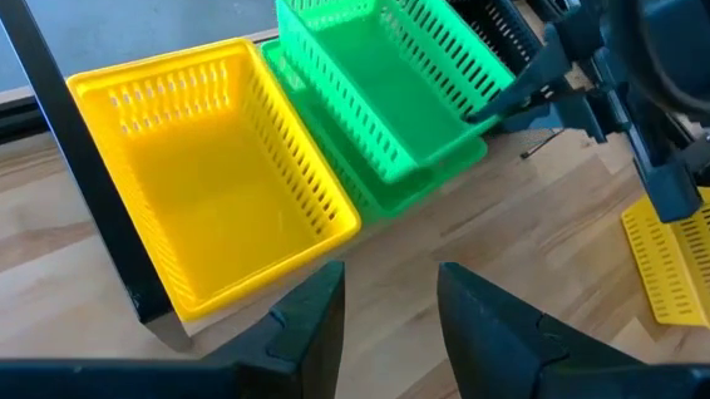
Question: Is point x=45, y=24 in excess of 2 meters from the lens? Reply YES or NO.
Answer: NO

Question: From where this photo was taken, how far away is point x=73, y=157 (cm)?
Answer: The camera is 15.0 centimeters from point x=73, y=157.

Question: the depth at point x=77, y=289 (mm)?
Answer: The camera is 284 millimeters from point x=77, y=289.

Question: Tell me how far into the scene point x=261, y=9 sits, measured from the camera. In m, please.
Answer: Around 1.571 meters.

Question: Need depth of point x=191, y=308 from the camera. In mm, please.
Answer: The depth is 202 millimeters.

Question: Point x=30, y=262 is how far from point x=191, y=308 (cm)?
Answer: ~16.5 centimeters

